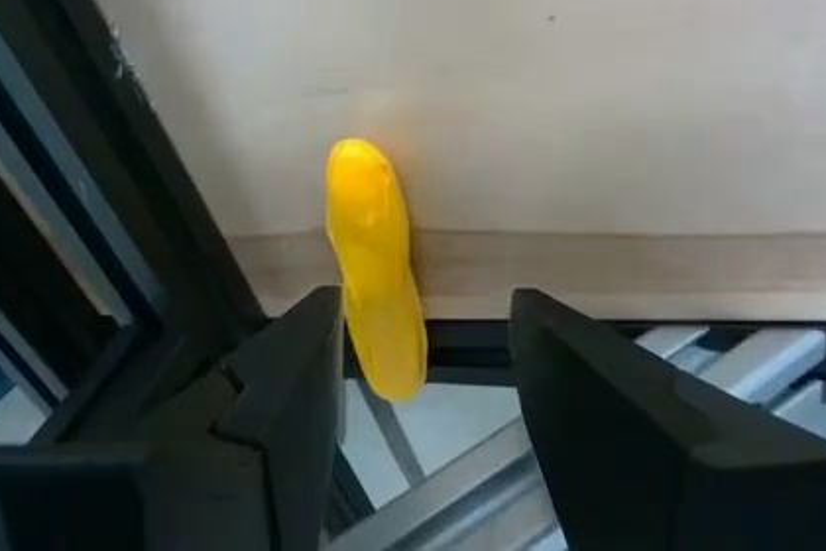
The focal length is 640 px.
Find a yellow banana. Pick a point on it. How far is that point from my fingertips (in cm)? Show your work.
Where the fingertips would meet: at (428, 314), depth ≈ 11.0 cm
Yellow banana: at (378, 268), depth ≈ 12.1 cm
Forward = object depth - fingertip depth = 12.1 - 11.0 = 1.1 cm
Right of the fingertips ≈ -0.8 cm
Down from the fingertips ≈ -0.7 cm
Total distance = √(forward² + right² + down²) = √(1.1² + (-0.8)² + (-0.7)²) = 1.5 cm
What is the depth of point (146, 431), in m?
0.060
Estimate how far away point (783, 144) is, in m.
0.093
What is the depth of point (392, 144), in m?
0.114
